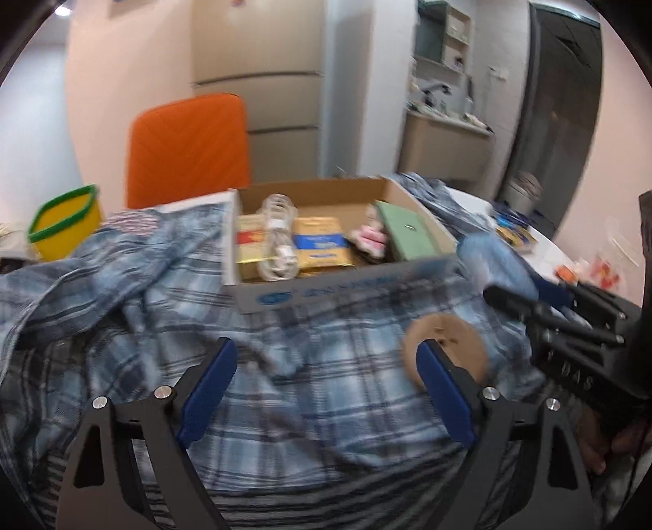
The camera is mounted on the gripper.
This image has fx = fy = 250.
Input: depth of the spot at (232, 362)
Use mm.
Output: Approx. 98 mm.
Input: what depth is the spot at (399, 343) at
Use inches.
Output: Approx. 8.0 in.
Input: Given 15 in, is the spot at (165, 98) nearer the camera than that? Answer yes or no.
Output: No.
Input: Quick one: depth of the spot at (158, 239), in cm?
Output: Approx. 28.4 cm.
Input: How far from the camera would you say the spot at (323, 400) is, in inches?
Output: Approx. 6.5 in.
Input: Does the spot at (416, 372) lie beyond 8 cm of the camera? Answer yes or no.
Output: Yes.
